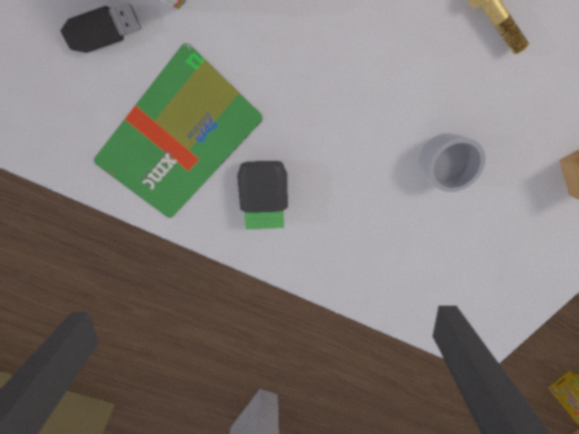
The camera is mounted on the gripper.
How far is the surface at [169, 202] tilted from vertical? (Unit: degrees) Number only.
90
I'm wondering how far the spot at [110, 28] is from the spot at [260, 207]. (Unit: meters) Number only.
0.11
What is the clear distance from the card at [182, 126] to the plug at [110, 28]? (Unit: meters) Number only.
0.02
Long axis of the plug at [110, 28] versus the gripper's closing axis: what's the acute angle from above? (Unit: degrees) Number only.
15
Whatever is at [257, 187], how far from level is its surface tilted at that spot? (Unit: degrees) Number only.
0
